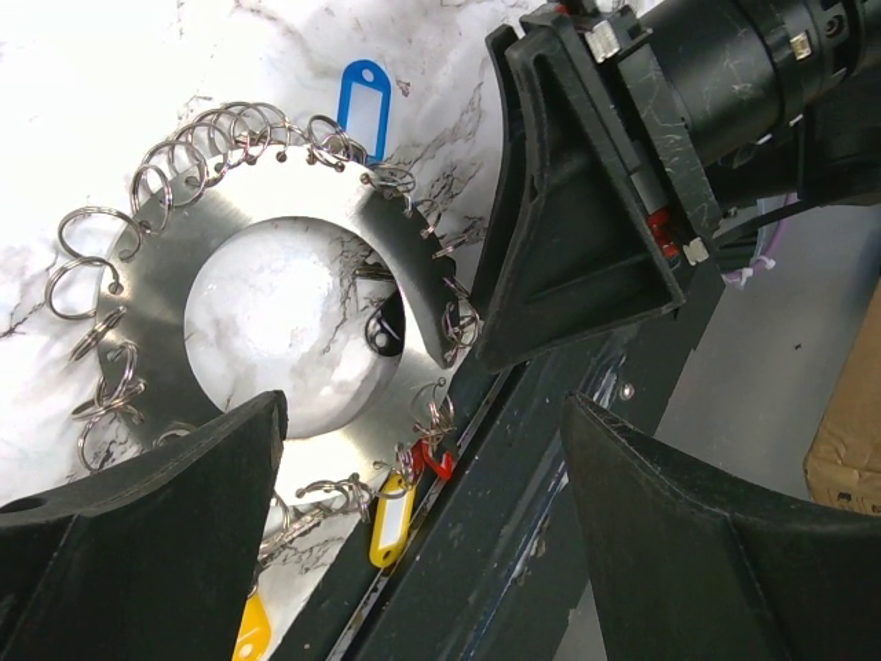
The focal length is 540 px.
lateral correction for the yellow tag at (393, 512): left
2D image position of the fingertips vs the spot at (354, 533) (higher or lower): higher
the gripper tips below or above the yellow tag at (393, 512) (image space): above
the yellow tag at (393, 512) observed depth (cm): 25.6
